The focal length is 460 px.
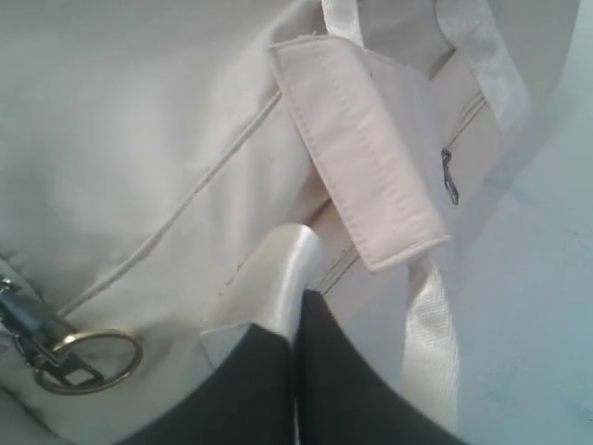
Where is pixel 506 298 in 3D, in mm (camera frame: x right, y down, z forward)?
(160, 72, 349)

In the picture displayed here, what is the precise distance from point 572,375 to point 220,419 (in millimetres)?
365

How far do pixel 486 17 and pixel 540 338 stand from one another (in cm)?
23.4

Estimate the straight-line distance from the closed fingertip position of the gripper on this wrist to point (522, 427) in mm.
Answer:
292

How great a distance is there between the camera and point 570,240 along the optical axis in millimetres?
367

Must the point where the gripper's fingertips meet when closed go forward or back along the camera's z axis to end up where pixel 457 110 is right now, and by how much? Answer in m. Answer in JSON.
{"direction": "forward", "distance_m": 0.158}

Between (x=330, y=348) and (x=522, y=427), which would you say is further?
(x=522, y=427)

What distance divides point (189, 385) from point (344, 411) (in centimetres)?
16.5

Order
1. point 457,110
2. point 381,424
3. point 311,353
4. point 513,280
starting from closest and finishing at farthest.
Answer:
point 381,424
point 311,353
point 457,110
point 513,280

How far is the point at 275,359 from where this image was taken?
83mm

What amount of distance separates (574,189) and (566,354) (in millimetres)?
132

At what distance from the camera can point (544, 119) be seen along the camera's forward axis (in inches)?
15.42

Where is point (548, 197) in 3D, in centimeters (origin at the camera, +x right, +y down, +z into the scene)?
(20.6, -0.6, 37.5)

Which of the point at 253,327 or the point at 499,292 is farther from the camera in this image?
the point at 499,292

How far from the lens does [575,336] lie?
349 millimetres

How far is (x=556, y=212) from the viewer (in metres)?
0.37

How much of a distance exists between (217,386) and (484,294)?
0.32 metres

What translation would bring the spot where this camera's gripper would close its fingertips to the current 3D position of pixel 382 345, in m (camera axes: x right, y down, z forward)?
(0.063, 0.070, 0.210)

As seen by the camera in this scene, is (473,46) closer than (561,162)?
Yes

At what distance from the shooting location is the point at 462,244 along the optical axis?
356 mm

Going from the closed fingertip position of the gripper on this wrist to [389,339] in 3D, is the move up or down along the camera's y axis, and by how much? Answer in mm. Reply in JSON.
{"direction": "down", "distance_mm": 66}

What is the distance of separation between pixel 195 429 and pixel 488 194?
354 mm

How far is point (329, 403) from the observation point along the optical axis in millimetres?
69

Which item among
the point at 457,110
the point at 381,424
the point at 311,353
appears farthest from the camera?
the point at 457,110

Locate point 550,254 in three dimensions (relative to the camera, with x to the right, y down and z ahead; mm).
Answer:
(201, 40, 362)

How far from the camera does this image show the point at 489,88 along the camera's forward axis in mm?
284

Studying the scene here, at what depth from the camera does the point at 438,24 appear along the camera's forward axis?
27.3cm
